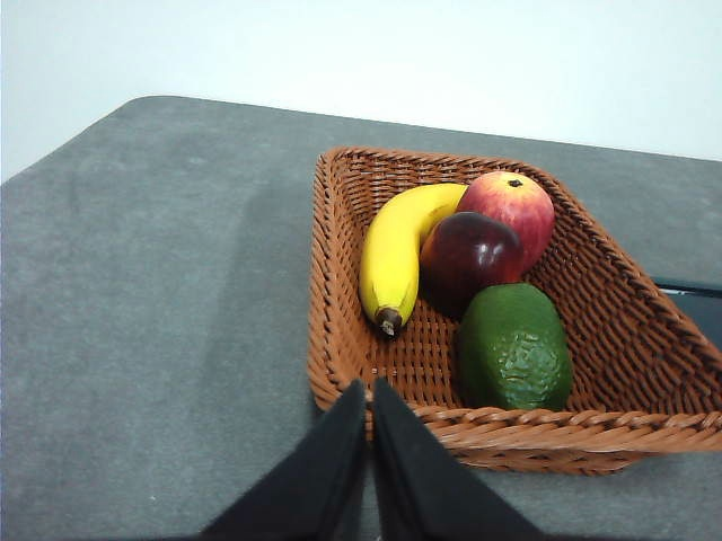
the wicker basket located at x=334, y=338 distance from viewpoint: 0.220 meters
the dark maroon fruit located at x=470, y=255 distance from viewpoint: 0.303 meters
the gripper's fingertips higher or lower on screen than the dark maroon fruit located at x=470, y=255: Lower
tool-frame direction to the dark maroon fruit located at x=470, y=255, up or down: Down
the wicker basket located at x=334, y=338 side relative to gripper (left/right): Left
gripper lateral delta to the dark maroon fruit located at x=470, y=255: Right by 0.059 meters
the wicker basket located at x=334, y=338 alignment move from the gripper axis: Left by 0.016 meters, down by 0.033 meters
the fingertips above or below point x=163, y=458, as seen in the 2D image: Above
